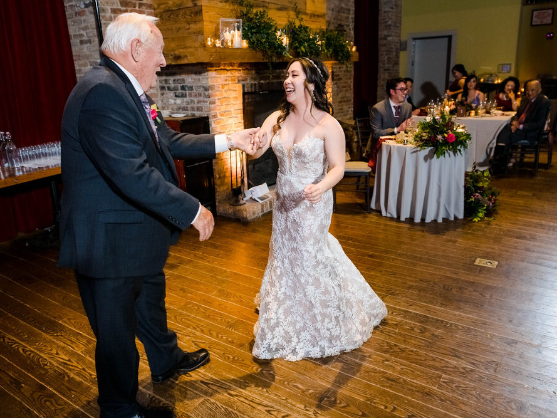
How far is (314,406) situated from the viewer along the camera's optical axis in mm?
2290

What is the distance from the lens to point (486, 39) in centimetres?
1015

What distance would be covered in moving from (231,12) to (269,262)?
137 inches

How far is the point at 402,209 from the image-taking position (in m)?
5.04

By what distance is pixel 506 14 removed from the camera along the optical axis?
983 cm

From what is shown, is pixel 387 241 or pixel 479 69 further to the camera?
pixel 479 69

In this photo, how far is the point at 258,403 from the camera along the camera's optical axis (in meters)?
2.31

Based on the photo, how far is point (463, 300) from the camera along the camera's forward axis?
3.29m

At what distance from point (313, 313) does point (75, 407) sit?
55.0 inches

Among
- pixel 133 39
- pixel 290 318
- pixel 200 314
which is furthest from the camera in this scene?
pixel 200 314

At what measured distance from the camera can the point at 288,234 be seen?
107 inches

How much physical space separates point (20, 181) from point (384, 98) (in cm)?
788

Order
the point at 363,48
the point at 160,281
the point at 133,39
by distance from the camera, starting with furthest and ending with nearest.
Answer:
the point at 363,48 → the point at 160,281 → the point at 133,39

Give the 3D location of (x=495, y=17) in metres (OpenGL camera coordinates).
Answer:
(4.82, 4.24, -9.95)

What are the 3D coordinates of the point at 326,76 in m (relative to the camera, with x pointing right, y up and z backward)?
(0.29, 0.79, -2.67)

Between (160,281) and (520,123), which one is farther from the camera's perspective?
(520,123)

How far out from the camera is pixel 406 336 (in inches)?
113

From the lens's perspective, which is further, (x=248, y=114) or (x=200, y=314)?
(x=248, y=114)

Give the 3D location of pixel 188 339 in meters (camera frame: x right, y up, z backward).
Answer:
(-0.58, -0.85, -2.88)

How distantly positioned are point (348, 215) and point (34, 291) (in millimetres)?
3344

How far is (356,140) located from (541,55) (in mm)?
5242

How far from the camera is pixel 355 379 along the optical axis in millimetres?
2479

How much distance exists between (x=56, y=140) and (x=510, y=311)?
476 centimetres
